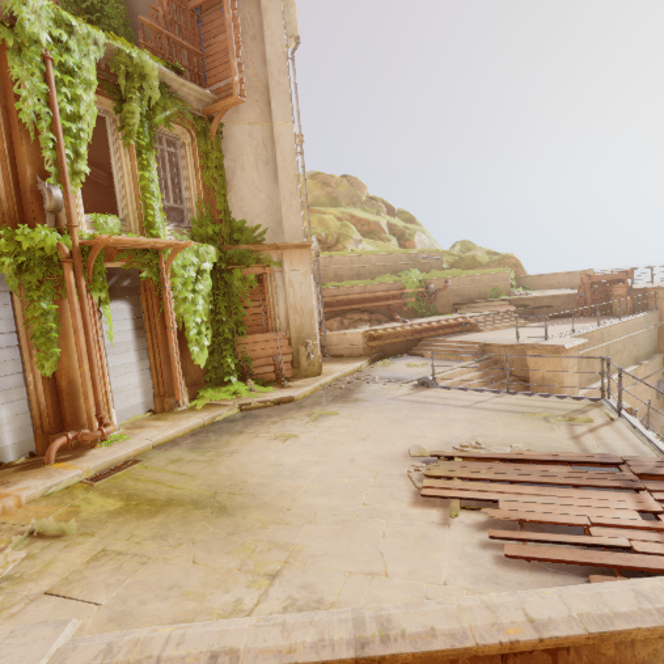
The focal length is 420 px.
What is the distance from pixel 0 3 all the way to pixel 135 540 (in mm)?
10017

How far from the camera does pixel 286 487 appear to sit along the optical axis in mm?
6619

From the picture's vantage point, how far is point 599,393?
1618 centimetres

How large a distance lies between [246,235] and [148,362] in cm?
509

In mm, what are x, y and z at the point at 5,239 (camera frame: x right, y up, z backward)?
(-6255, 1783, -8000)

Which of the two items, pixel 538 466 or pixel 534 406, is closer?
pixel 538 466

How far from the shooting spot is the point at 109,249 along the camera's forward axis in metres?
10.0

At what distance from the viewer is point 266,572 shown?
15.2 feet

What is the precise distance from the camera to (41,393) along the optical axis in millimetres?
8682

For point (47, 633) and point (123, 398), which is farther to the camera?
point (123, 398)

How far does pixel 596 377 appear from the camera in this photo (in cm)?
1646

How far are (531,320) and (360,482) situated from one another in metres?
17.8

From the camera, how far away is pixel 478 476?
20.3ft

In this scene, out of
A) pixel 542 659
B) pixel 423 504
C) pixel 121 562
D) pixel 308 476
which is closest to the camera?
pixel 542 659

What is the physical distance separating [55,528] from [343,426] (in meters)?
5.46

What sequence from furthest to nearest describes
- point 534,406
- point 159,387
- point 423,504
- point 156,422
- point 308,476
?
point 159,387, point 156,422, point 534,406, point 308,476, point 423,504

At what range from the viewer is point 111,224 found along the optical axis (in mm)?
10307

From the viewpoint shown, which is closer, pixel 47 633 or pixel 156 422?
pixel 47 633

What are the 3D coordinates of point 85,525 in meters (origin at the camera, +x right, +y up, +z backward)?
(-3.54, -2.79, -5.99)

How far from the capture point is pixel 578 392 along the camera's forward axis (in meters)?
14.1

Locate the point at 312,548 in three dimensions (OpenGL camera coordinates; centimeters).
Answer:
(-23, -259, -500)

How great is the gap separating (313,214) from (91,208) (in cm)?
1633

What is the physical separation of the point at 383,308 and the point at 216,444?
13435 mm
